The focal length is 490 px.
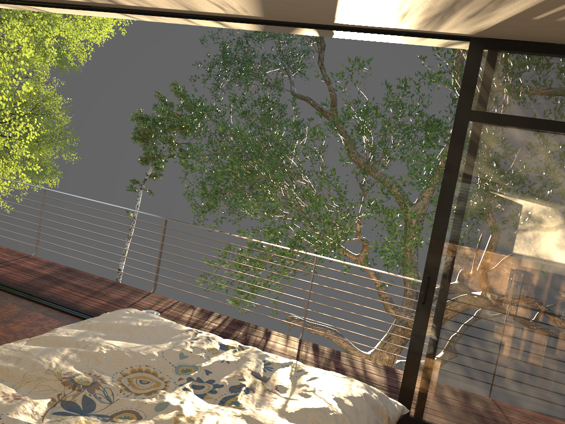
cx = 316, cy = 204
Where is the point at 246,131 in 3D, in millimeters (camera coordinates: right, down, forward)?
(-1087, -1130, 7550)

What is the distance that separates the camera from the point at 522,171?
284 centimetres

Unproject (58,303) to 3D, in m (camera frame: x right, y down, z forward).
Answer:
(-2.19, 0.84, 4.15)

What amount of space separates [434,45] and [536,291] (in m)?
1.95

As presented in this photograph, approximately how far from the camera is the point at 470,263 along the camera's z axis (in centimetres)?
294

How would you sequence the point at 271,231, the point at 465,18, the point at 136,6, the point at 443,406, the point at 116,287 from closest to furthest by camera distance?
the point at 465,18
the point at 443,406
the point at 136,6
the point at 116,287
the point at 271,231

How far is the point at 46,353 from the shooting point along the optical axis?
1.93 metres

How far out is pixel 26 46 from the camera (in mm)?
11874

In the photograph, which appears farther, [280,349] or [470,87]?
[280,349]

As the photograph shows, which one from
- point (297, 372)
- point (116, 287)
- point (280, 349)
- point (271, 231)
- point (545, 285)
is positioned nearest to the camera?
point (297, 372)

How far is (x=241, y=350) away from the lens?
2407 mm

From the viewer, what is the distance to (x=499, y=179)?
2886 millimetres

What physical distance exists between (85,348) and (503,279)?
2.24 metres

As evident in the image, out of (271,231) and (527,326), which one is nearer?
(527,326)

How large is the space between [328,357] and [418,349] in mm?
1221

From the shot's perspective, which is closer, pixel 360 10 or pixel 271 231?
pixel 360 10

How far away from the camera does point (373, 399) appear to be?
6.97 ft

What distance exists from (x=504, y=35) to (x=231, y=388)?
7.67 ft

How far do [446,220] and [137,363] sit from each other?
1.90 metres

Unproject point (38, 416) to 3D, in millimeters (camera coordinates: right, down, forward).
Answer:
(-882, 671, 1545)

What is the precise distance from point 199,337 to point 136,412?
0.73m

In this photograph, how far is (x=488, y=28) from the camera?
8.52ft

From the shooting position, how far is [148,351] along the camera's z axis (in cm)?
213
